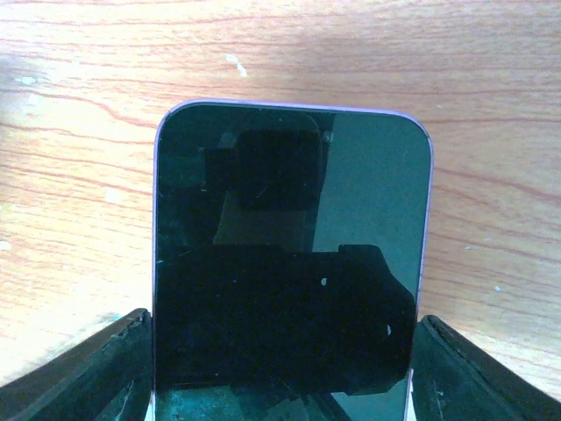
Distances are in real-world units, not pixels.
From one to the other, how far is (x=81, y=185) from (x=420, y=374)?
0.485ft

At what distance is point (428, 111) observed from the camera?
0.373 feet

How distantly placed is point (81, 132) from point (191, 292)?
0.103 meters

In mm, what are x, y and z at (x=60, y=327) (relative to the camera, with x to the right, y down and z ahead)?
(-103, 55, 158)

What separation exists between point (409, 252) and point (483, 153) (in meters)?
0.049

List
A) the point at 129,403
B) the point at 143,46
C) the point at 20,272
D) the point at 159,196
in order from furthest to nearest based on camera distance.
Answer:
the point at 20,272 > the point at 143,46 > the point at 159,196 > the point at 129,403

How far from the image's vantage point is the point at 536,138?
106 mm

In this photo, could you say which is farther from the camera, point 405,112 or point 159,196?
point 405,112

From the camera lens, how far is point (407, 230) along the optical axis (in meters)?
0.088

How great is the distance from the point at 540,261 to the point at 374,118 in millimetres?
75

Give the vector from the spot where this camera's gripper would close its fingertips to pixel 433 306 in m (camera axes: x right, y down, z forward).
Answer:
(0.051, 0.001, 0.022)

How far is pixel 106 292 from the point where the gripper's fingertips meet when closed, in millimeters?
96

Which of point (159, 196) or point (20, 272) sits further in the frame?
point (20, 272)

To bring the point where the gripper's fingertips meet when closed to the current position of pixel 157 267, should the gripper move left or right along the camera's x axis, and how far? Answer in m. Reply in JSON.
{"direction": "left", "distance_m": 0.033}

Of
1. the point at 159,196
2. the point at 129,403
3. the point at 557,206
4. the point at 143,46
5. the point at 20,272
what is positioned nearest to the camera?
the point at 129,403

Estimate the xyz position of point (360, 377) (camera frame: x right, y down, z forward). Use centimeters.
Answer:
(2.1, 4.4, 8.9)

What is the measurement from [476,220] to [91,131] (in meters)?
0.155

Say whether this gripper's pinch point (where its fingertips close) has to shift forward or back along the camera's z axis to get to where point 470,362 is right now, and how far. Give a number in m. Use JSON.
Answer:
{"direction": "back", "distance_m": 0.032}

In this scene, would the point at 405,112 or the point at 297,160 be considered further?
the point at 405,112

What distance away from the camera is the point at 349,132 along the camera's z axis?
0.086 meters

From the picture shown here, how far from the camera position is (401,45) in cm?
11.4

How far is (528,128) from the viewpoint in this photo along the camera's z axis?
107mm

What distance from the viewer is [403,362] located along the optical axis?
0.078 metres

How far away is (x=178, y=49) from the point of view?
5.28 inches

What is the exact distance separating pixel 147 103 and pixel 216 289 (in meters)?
0.090

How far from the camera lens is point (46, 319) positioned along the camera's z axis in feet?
0.526

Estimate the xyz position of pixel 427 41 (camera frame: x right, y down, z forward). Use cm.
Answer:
(4.9, -5.5, 11.2)
